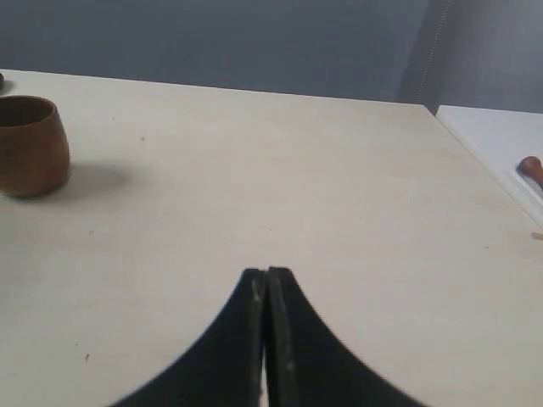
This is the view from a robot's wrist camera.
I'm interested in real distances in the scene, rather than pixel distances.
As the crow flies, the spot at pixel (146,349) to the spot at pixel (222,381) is 0.245 m.
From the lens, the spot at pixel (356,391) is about 0.063 m away.
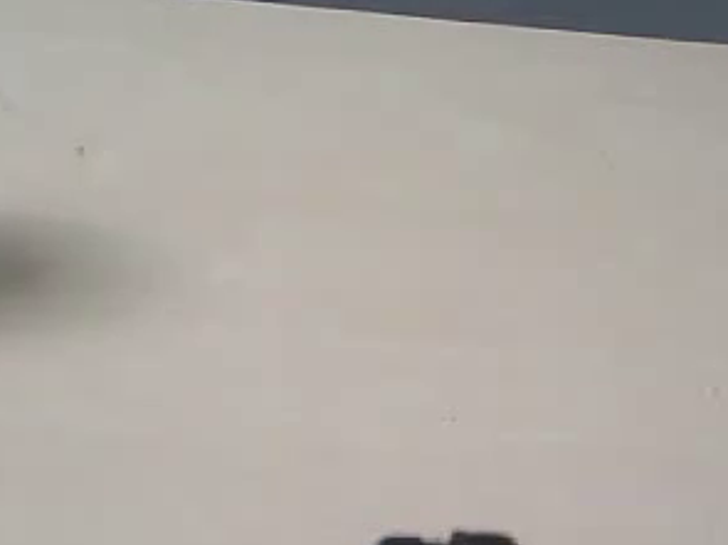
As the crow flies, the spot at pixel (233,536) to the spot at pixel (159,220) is 0.169 m.
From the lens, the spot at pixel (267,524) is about 0.354 m away.
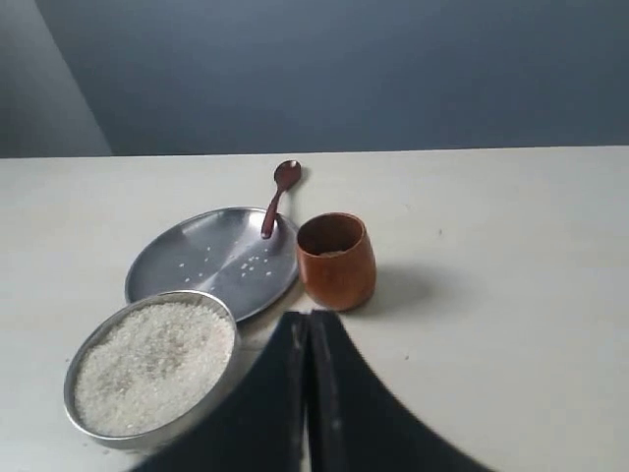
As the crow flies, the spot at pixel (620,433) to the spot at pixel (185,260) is 0.441 m.
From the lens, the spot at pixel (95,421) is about 0.353 m away.
